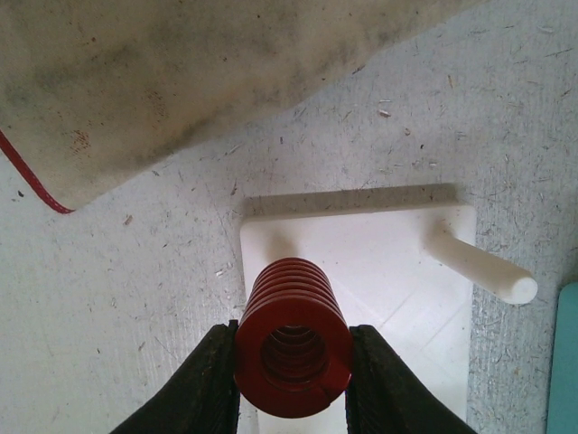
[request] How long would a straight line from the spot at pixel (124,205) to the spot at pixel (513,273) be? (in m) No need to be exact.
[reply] 0.17 metres
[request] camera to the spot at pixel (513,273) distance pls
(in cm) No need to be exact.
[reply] 13 centimetres
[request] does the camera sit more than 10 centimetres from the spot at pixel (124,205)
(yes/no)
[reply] Yes
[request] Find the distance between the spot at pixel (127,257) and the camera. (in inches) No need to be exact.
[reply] 7 inches
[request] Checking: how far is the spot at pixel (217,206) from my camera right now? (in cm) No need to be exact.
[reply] 18 centimetres
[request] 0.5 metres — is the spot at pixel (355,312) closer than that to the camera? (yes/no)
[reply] Yes
